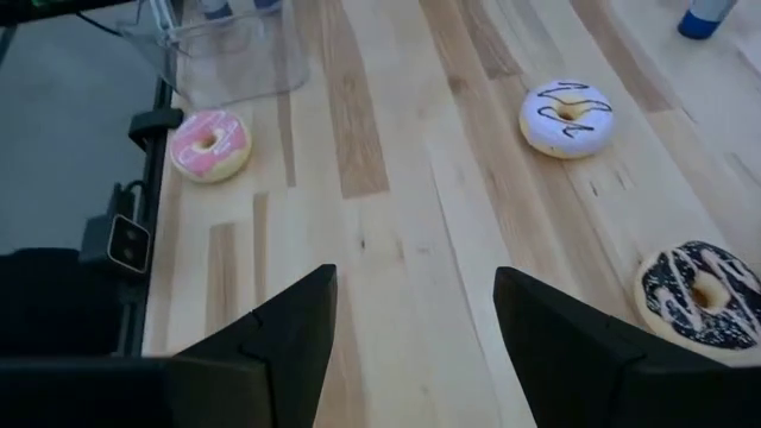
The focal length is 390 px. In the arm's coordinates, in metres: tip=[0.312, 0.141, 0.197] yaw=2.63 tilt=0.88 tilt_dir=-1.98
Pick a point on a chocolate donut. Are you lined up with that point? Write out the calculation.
Chocolate donut: pixel (696, 285)
Where the gripper would land if lowered straight down: (426, 376)
Gap right in the picture ~ 0.200 m
Gap up in the picture ~ 0.057 m
Picture right, in the arm's axes = (cos(yaw), sin(yaw)) = (cos(2.63), sin(2.63)) = (-0.872, 0.490)
Picture up, in the arm's axes = (-sin(yaw), cos(yaw)) = (-0.490, -0.872)
Move = gap right * picture right + gap up * picture up = 0.200 * (-0.872, 0.490) + 0.057 * (-0.490, -0.872) = (-0.202, 0.048) m
New position = tip + move = (0.312, 0.141) + (-0.202, 0.048) = (0.110, 0.189) m
Length of the move = sqrt((-0.202)**2 + 0.048**2) = 0.208 m
Lined up (within 0.02 m)? 0.208 >= 0.02, so no
